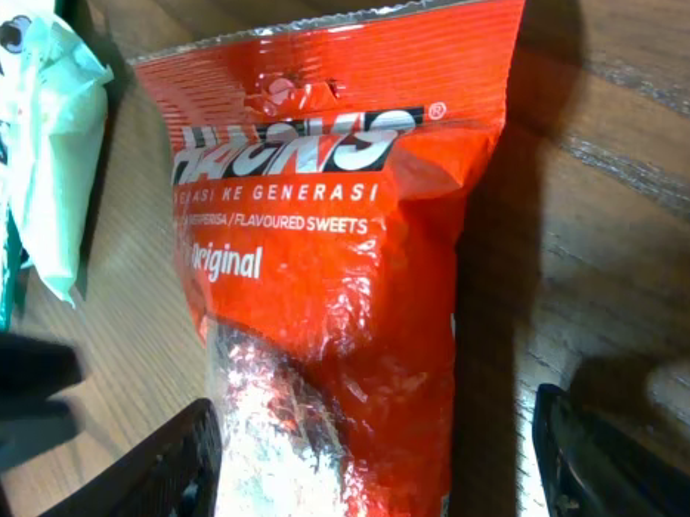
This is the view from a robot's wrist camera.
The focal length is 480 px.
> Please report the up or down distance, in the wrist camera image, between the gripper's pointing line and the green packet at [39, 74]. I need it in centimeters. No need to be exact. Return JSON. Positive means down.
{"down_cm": -6}
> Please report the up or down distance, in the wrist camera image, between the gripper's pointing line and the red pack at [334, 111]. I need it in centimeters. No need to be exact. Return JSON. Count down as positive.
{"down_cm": -6}
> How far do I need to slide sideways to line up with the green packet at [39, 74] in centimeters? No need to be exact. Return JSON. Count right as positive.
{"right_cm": -14}
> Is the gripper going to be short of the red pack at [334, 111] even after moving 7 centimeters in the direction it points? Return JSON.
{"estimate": false}
